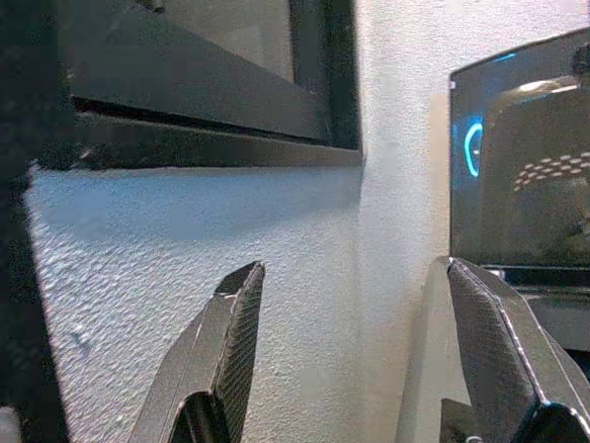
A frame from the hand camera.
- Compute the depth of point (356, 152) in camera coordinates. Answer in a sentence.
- Along the camera's viewing axis, point (356, 152) is 0.644 m out.
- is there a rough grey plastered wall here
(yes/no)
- yes
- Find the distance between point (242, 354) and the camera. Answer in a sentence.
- The distance between the camera and point (242, 354) comes out to 0.086 m.
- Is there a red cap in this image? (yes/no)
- no
